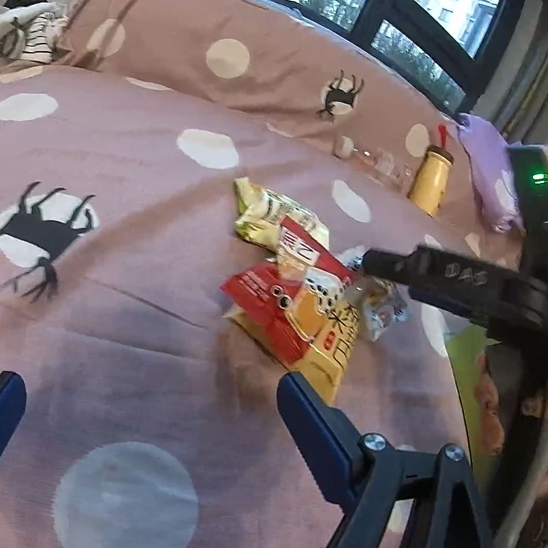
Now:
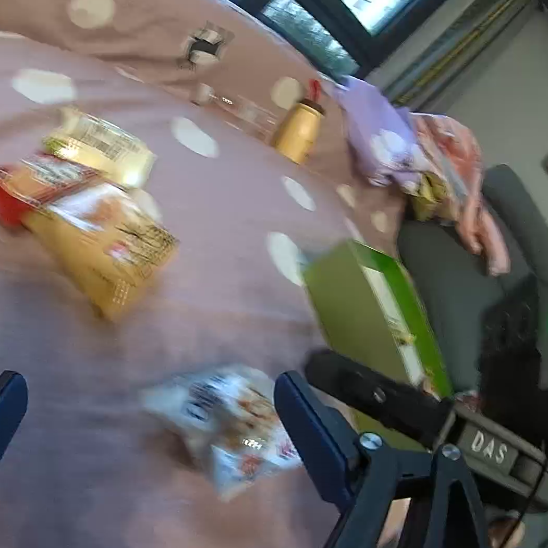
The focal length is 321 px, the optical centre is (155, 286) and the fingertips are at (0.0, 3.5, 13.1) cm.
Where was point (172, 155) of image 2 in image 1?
[338, 225]
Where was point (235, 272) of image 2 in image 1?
[398, 350]
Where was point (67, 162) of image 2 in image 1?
[279, 254]
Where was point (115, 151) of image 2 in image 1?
[302, 232]
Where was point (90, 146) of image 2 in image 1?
[278, 225]
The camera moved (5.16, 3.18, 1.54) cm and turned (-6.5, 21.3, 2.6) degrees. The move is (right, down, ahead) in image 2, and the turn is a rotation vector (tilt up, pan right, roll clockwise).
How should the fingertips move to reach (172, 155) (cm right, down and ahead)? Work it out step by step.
Match in image 1: (338, 225)
Lens distortion: large, but it has little effect on this depth
With the camera's turn undone = (338, 225) rotated by (6.5, -21.3, -2.6) degrees = (202, 191)
Shift in y = 191 - 155 = 36 px
Pixels from centre = 191 - 286 = -95 px
Depth = (focal length · move down - pixels from centre · move ahead) / shift = (321 · 3.18 - (-95) · 1.54) / 36 = (1020.78 - (-146.3)) / 36 = 1167.08 / 36 = 32.4 cm
Right of the camera ≈ 1.8 cm
Down from the camera ≈ -14.2 cm
Offset = (right, down, depth) - fingertips = (1.8, -14.2, 32.4) - (0.0, 3.5, 13.1) = (1.8, -17.7, 19.3) cm
Between the fingers? no
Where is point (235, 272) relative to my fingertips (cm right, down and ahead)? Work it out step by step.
Match in image 1: (398, 350)
Lens distortion: too large to triangulate
Estimated depth ≈ 26.8 cm
Right of the camera = (x - centre x) · depth / focal length = (235 - 155) · 26.8 / 321 = 6.7 cm
Down from the camera = (y - centre y) · depth / focal length = (272 - 286) · 26.8 / 321 = -1.2 cm
Offset = (right, down, depth) - fingertips = (6.7, -1.2, 26.8) - (0.0, 3.5, 13.1) = (6.7, -4.7, 13.7) cm
Between the fingers? no
